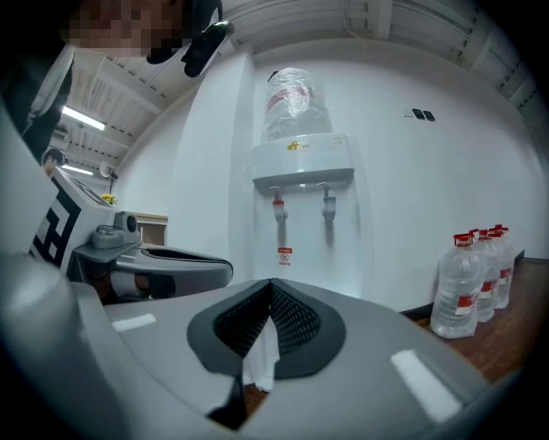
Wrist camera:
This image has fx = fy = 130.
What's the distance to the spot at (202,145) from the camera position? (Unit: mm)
Roughly 682 millimetres.
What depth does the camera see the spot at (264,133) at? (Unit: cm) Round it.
I'd estimate 43 centimetres.
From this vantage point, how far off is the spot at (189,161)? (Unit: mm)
Depth: 705 millimetres.
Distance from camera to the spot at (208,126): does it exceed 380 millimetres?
yes
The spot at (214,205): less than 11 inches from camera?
no
